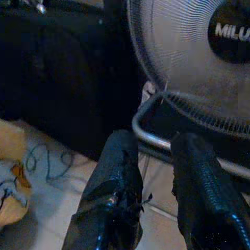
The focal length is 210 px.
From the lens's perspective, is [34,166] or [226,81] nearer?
[226,81]

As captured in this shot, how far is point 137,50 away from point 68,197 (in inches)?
26.38

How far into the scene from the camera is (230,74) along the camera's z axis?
1.214 feet

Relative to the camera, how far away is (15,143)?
2.258 ft

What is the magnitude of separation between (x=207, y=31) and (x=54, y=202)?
0.822 m

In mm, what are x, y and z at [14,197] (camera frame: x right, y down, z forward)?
(-334, 218, 662)

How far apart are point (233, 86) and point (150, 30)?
0.650 ft

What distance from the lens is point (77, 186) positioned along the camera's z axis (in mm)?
899

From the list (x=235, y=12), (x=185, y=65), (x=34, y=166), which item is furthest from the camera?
(x=34, y=166)

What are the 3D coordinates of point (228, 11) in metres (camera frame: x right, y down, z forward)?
(0.158, -0.174, 0.309)

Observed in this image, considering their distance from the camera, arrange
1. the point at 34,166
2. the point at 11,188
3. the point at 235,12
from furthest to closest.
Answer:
the point at 34,166 > the point at 11,188 > the point at 235,12

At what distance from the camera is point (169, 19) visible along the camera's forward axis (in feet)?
1.255

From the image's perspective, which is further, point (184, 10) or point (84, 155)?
point (84, 155)

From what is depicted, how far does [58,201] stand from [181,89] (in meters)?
0.687

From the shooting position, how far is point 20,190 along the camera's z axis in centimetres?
69.1

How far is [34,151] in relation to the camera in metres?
1.004

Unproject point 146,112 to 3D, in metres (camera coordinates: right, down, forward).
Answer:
(0.059, -0.035, 0.571)

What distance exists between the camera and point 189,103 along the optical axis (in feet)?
1.578

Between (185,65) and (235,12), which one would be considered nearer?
(235,12)

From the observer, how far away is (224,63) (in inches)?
14.33

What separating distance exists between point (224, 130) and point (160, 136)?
0.477 feet

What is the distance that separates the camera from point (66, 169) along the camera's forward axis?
0.946 meters

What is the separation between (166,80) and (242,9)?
209 mm
